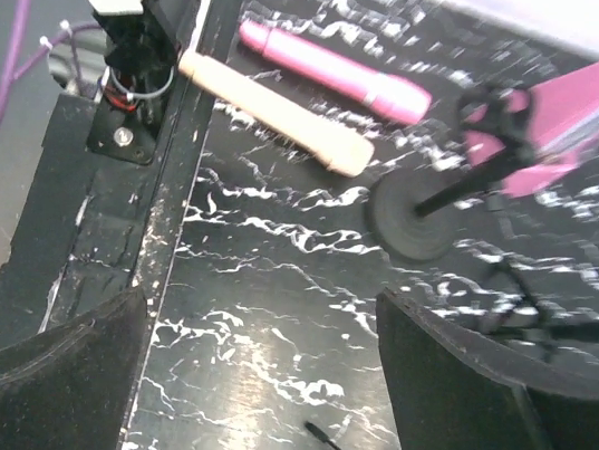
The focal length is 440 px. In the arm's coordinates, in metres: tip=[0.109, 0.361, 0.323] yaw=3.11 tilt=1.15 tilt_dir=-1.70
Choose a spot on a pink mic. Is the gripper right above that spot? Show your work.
Pink mic: at (393, 96)
Where the gripper would land: (199, 340)
Error right in the image ≈ 0.205 m
Error up in the image ≈ 0.272 m
Image right, in the arm's axes = (cos(yaw), sin(yaw)) = (cos(3.11), sin(3.11)) = (-1.000, 0.032)
Image up, in the arm's axes = (-sin(yaw), cos(yaw)) = (-0.032, -1.000)
Move = error right × image right + error up × image up = 0.205 × (-1.000, 0.032) + 0.272 × (-0.032, -1.000) = (-0.214, -0.265) m
Target = tip + move = (0.109, 0.361) + (-0.214, -0.265) = (-0.105, 0.096) m
Length of the move = √((-0.214)² + (-0.265)²) = 0.341 m
Lined up (within 0.02 m)? 0.341 ≥ 0.02, so no
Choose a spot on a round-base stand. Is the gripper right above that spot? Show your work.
Round-base stand: at (415, 238)
Where the gripper would land: (199, 340)
Error right in the image ≈ 0.233 m
Error up in the image ≈ 0.112 m
Image right, in the arm's axes = (cos(yaw), sin(yaw)) = (cos(3.11), sin(3.11)) = (-1.000, 0.032)
Image up, in the arm's axes = (-sin(yaw), cos(yaw)) = (-0.032, -1.000)
Move = error right × image right + error up × image up = 0.233 × (-1.000, 0.032) + 0.112 × (-0.032, -1.000) = (-0.237, -0.105) m
Target = tip + move = (0.109, 0.361) + (-0.237, -0.105) = (-0.128, 0.256) m
Length of the move = √((-0.237)² + (-0.105)²) = 0.259 m
Lined up (within 0.02 m)? 0.259 ≥ 0.02, so no
